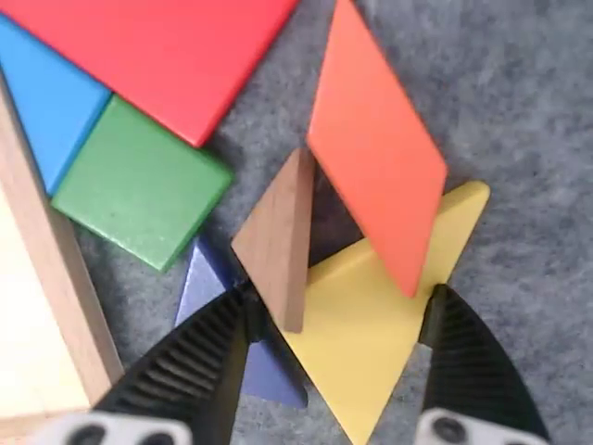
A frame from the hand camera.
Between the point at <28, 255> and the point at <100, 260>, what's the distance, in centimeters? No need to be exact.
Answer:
roughly 2 cm
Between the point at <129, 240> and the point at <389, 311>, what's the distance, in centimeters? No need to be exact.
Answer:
roughly 8 cm
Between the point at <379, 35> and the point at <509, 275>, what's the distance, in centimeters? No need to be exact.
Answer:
roughly 8 cm
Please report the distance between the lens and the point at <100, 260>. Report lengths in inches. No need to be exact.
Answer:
It's 5 in away.
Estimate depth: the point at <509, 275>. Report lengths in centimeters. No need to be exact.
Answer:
It's about 12 cm away.
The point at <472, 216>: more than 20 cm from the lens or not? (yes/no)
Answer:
no
